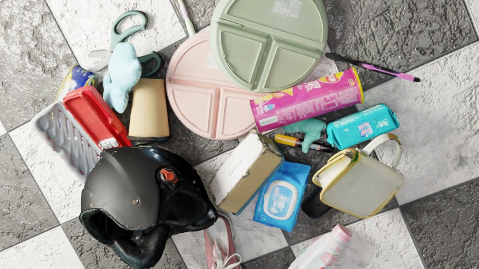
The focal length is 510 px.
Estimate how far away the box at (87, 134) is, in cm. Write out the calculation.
Edges: (36, 115), (85, 180)
Actual size parallel to the image plane ≈ 17.2 cm
Size in the image = √((85 - 36)² + (180 - 115)²) = 81 px
Distance from the camera = focal length × actual size / size in the image = 510 × 17.2 / 81 = 108.3 cm
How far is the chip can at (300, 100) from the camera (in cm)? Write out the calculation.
Edges: (253, 116), (361, 84)
Actual size parallel to the image plane ≈ 21.6 cm
Size in the image = √((361 - 253)² + (116 - 84)²) = 113 px
Distance from the camera = focal length × actual size / size in the image = 510 × 21.6 / 113 = 97.5 cm
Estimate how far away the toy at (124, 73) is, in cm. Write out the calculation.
Edges: (133, 45), (111, 107)
Actual size parallel to the image plane ≈ 13.4 cm
Size in the image = √((133 - 111)² + (107 - 45)²) = 66 px
Distance from the camera = focal length × actual size / size in the image = 510 × 13.4 / 66 = 103.5 cm
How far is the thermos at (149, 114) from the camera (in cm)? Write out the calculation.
Edges: (144, 78), (149, 142)
Actual size parallel to the image plane ≈ 13.6 cm
Size in the image = √((149 - 144)² + (142 - 78)²) = 64 px
Distance from the camera = focal length × actual size / size in the image = 510 × 13.6 / 64 = 108.4 cm
